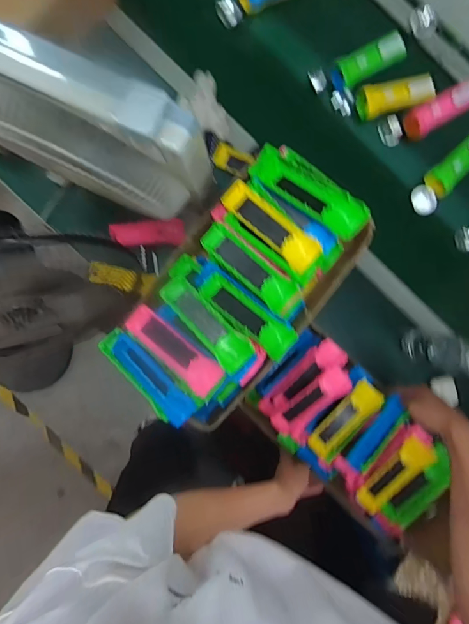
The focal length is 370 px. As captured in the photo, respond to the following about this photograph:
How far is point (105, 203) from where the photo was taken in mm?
783

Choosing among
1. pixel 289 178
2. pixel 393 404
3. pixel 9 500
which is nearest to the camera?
pixel 289 178

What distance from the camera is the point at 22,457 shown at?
1624mm

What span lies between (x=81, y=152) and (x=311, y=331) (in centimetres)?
50.3

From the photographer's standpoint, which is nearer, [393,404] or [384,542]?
[393,404]

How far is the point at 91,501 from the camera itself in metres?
1.610

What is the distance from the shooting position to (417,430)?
695 mm

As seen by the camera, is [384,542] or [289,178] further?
[384,542]

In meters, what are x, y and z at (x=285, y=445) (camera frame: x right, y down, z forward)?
(0.099, 0.261, 0.716)

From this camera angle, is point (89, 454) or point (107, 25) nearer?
point (107, 25)

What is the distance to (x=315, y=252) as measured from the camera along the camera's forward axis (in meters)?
0.535

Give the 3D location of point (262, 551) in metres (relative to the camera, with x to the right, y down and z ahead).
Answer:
(0.033, 0.275, 0.419)

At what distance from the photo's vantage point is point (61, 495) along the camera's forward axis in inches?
63.55

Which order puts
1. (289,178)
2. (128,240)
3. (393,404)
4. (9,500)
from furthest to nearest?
(9,500) → (128,240) → (393,404) → (289,178)

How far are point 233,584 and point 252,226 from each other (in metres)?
0.429

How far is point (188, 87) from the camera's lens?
79.4cm

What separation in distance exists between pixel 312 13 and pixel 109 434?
5.484 ft

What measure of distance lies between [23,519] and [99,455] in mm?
388

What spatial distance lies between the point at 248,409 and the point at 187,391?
0.747 feet

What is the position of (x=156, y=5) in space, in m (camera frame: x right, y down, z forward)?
(-0.187, -0.741, 0.884)

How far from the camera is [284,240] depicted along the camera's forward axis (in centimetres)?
54.1

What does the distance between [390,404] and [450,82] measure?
717mm

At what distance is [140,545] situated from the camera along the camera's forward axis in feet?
1.012
